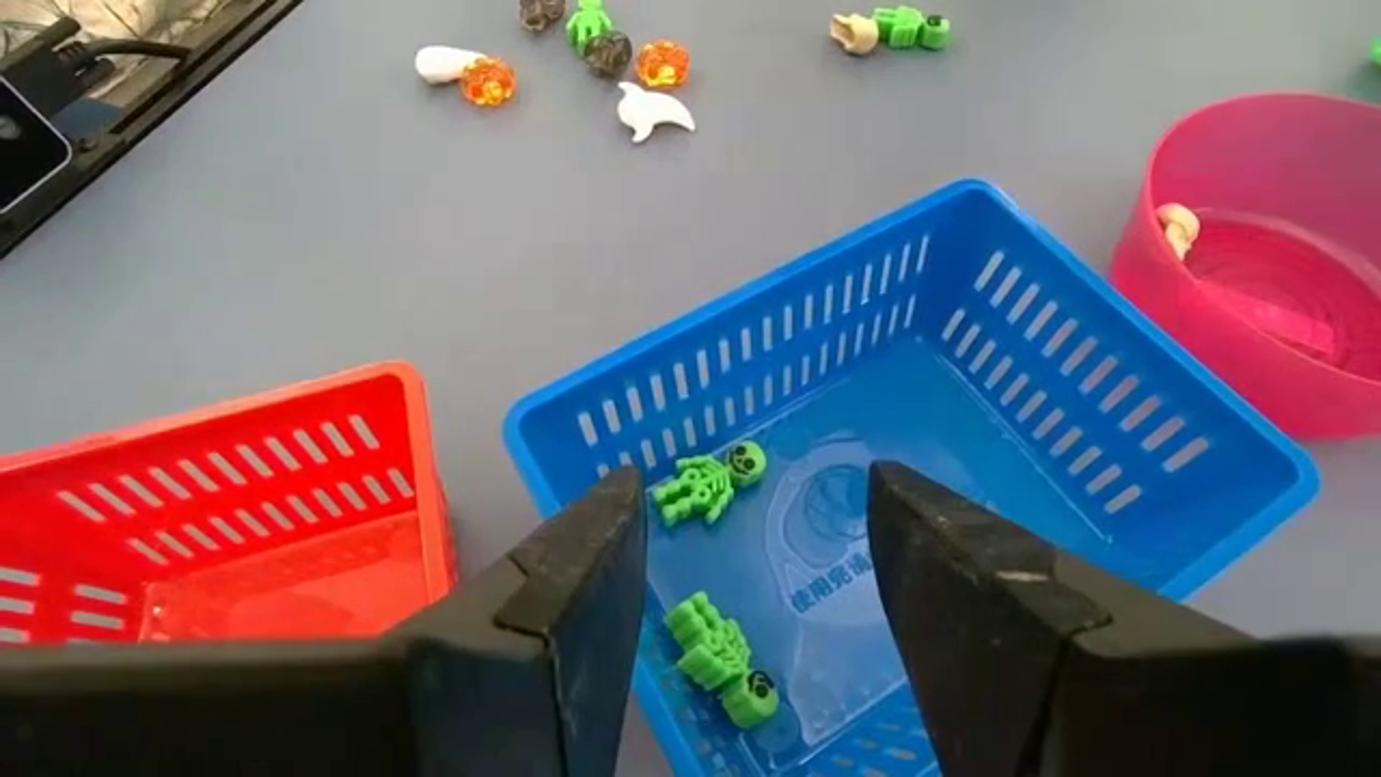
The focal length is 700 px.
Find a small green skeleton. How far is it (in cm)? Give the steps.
Position in the image: (698, 495)
Edge pixels: (665, 520), (747, 443)
Size in pixels = sqrt((747 - 665)**2 + (520 - 443)**2) = 112 px
Physical size ~ 3.3 cm
Distance from the camera = focal length * physical size / size in pixels = 700 * 3.3 / 112 = 20.6 cm
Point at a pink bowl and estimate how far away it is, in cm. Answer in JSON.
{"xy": [1267, 301], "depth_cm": 24.3}
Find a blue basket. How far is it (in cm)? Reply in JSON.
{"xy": [933, 348], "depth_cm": 23.6}
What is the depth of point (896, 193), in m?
0.278
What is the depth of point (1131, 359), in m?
0.179
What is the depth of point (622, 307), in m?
0.252
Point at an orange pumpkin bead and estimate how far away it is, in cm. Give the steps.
Position in the image: (486, 76)
Edge pixels: (460, 80), (514, 80)
Size in pixels = 514 - 460 = 54 px
Physical size ~ 2.3 cm
Distance from the camera = focal length * physical size / size in pixels = 700 * 2.3 / 54 = 29.8 cm
